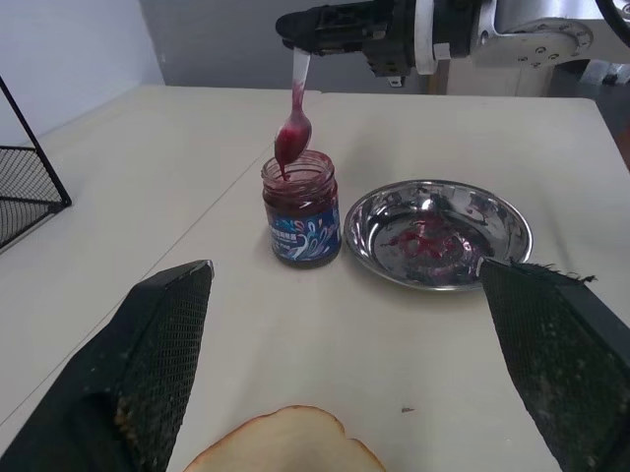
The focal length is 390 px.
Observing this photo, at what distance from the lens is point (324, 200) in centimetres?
28.6

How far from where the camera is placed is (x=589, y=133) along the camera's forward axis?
0.463m

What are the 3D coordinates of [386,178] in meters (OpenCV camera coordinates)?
(0.075, -0.065, 0.420)

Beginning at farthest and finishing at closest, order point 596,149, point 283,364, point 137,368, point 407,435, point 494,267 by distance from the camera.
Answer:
point 596,149 > point 283,364 > point 407,435 > point 494,267 > point 137,368

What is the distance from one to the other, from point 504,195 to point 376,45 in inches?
8.01

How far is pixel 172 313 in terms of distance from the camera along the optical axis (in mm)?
75

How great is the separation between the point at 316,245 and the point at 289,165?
2.53 inches

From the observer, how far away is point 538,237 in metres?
0.321

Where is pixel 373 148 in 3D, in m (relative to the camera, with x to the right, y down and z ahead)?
(0.070, -0.110, 0.479)

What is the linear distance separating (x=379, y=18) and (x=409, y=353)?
0.215 meters

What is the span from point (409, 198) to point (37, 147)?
1.281 ft

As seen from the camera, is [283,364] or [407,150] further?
[407,150]

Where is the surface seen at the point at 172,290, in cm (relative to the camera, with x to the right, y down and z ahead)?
(-2.8, 1.0, 7.6)

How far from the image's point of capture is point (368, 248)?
32.1cm

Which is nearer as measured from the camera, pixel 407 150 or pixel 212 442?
pixel 212 442

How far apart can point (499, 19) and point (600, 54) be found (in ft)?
0.219

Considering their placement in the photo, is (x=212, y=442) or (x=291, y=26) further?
(x=291, y=26)

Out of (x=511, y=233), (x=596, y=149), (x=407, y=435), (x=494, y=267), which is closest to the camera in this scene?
(x=494, y=267)

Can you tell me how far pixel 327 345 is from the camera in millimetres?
257

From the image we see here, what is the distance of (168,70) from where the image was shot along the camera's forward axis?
34.55 inches

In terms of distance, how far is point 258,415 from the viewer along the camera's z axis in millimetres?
222

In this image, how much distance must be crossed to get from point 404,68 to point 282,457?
253mm

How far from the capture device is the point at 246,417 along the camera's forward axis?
0.728 feet
